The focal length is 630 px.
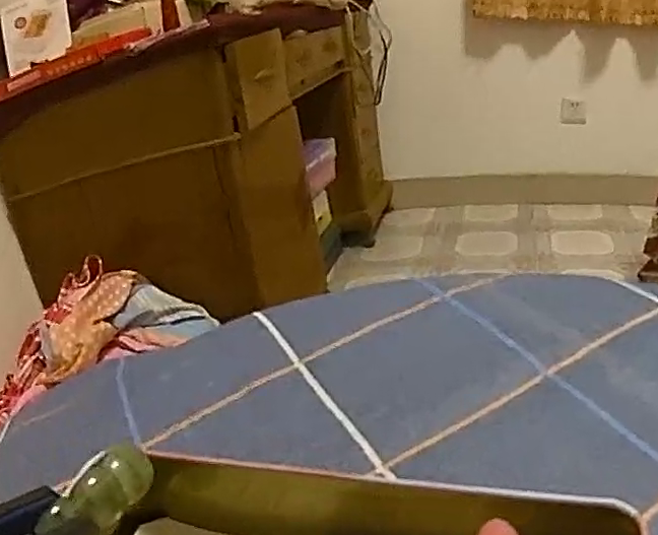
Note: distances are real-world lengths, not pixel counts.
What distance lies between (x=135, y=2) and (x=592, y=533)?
4.429 feet

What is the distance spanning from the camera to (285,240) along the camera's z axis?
4.345ft

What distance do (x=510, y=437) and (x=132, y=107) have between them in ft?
3.42

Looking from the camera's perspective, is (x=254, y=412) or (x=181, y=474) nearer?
(x=181, y=474)

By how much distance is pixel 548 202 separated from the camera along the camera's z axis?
2.17m

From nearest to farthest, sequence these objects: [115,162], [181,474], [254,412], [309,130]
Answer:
[181,474] < [254,412] < [115,162] < [309,130]

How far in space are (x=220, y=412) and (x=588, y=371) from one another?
0.590 feet

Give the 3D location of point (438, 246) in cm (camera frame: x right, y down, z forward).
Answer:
(34.0, -6.9, 195.9)

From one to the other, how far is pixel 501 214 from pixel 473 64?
55.0 centimetres

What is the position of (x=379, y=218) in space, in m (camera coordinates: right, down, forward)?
(0.165, -0.166, 2.130)

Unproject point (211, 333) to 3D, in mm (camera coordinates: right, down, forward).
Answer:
(-71, 37, 374)

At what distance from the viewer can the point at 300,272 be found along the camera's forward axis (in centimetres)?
138.8

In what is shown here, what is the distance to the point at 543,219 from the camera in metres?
2.04

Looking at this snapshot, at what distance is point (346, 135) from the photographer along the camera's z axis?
187.8cm

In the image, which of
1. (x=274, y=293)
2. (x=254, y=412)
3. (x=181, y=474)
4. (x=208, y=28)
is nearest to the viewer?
(x=181, y=474)

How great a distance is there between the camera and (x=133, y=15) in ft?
3.87

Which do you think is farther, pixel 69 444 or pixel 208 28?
pixel 208 28

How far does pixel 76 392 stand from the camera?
36.1 cm

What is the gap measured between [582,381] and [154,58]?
3.286 ft

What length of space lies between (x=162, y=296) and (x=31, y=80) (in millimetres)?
526

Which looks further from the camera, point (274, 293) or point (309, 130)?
point (309, 130)

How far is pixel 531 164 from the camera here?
215.7 centimetres

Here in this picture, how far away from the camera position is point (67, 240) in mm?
1272
